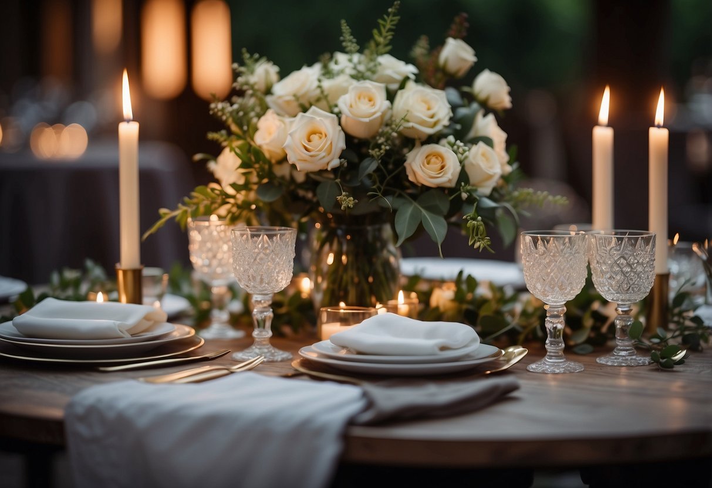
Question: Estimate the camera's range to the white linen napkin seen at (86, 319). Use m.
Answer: 1.536 m.

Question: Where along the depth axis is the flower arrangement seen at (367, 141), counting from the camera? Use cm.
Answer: 165.1 cm.

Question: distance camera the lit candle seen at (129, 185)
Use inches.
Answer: 67.2 in.

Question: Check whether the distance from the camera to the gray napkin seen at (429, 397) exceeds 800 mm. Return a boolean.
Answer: True

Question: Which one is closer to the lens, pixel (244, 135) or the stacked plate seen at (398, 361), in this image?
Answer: The stacked plate seen at (398, 361).

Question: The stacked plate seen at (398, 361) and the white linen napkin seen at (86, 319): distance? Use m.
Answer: 0.403 m.

